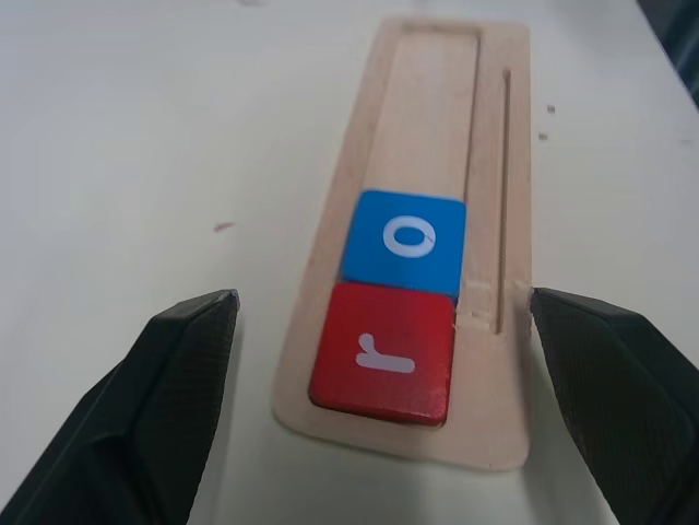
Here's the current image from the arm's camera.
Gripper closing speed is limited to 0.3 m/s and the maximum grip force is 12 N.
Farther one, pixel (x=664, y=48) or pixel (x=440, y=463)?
Pixel (x=664, y=48).
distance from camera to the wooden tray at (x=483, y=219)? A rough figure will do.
Roughly 5 inches.
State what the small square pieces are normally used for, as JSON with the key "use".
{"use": "spelling words or learning letters"}
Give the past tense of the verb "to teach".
The past tense of "to teach" is "taught".
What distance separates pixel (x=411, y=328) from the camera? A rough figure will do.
Roughly 4 inches.
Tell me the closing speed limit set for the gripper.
The gripper's closing speed is limited to 0.3 m/s.
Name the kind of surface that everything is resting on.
Everything is resting on a plain, whitish flat surface with a few small specks on it.
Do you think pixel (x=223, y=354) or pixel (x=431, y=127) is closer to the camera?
Pixel (x=223, y=354).
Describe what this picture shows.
A light wooden tray holding a blue tile and a red tile with white letters lies between two dark gripper fingers.
